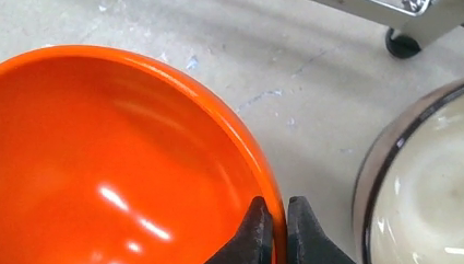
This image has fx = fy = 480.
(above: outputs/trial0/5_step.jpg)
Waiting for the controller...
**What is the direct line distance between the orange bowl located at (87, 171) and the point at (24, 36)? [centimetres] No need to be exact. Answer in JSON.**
{"answer_cm": 17}

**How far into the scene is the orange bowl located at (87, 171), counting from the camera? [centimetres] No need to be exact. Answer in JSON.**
{"answer_cm": 18}

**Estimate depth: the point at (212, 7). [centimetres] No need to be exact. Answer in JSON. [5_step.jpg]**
{"answer_cm": 30}

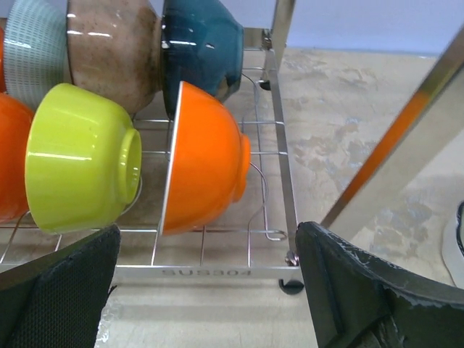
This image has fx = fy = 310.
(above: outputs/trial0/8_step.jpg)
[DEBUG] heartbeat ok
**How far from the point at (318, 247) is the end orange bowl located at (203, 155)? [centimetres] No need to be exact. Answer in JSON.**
{"answer_cm": 10}

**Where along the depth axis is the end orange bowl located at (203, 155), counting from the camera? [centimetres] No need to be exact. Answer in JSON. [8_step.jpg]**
{"answer_cm": 19}

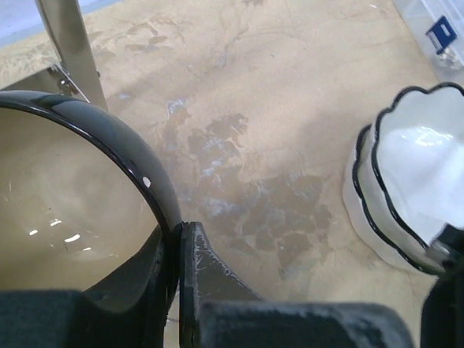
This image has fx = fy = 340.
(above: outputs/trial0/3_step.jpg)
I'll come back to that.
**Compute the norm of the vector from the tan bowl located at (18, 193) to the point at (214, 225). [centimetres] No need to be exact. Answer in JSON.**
{"answer_cm": 15}

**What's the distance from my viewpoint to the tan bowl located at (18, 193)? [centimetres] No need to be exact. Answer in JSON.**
{"answer_cm": 15}

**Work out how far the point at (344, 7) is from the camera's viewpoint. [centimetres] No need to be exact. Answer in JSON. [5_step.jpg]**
{"answer_cm": 23}

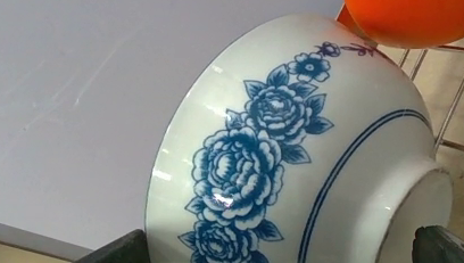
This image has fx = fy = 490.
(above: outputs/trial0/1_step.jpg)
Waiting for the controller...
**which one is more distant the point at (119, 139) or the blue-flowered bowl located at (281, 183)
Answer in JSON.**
{"answer": "point at (119, 139)"}

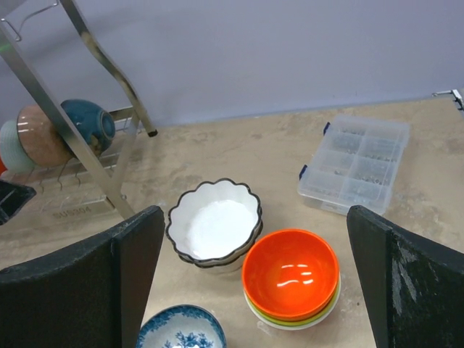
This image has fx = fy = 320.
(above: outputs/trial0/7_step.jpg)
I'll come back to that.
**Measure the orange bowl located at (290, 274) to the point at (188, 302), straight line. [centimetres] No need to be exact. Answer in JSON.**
{"answer_cm": 16}

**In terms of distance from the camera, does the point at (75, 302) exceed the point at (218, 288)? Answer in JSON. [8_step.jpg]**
{"answer": false}

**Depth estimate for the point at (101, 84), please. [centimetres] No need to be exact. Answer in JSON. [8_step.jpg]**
{"answer_cm": 25}

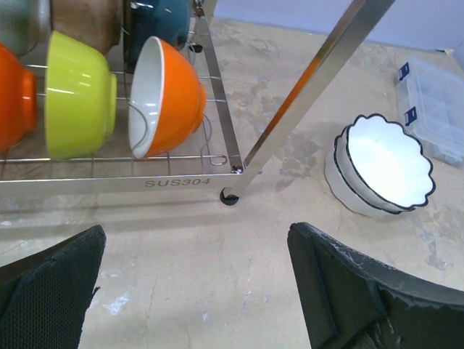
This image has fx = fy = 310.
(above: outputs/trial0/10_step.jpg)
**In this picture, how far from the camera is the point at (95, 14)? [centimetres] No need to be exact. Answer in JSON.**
{"answer_cm": 30}

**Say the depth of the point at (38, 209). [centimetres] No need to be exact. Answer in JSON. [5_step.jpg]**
{"answer_cm": 17}

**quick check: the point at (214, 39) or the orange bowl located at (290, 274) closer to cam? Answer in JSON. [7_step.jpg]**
{"answer": "orange bowl located at (290, 274)"}

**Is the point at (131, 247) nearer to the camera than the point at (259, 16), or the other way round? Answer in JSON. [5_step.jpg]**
{"answer": "point at (131, 247)"}

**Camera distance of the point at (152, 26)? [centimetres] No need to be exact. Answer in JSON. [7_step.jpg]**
{"answer_cm": 64}

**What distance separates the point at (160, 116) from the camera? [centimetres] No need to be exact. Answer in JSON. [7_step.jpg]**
{"answer_cm": 80}

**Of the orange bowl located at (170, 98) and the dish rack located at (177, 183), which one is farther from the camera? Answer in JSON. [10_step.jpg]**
{"answer": "dish rack"}

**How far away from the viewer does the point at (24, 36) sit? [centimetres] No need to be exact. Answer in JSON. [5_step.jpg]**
{"answer_cm": 31}

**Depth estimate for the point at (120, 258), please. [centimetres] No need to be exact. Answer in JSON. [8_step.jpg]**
{"answer_cm": 29}

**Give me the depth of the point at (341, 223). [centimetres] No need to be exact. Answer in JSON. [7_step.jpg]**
{"answer_cm": 47}

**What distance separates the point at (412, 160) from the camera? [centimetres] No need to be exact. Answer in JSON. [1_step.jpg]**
{"answer_cm": 14}

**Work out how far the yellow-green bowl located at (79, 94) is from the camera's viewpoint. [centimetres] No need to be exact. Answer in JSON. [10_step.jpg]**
{"answer_cm": 24}

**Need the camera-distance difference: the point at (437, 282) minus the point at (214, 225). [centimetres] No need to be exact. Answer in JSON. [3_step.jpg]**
{"answer_cm": -10}

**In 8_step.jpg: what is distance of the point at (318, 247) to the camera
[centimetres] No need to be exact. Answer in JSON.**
{"answer_cm": 12}

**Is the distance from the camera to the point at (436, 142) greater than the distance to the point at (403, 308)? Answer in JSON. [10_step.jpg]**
{"answer": true}

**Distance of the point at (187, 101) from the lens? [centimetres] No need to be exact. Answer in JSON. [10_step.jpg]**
{"answer_cm": 28}

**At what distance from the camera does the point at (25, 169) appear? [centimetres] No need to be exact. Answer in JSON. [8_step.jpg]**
{"answer_cm": 18}

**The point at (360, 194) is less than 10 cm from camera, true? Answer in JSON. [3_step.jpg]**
{"answer": false}

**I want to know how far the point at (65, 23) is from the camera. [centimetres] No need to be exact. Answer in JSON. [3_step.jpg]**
{"answer_cm": 17}

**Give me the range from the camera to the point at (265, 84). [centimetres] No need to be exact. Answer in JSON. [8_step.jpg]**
{"answer_cm": 42}

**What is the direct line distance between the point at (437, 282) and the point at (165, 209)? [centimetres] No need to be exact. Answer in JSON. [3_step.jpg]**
{"answer_cm": 13}

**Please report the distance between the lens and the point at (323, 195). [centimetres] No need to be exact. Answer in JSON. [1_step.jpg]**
{"answer_cm": 13}

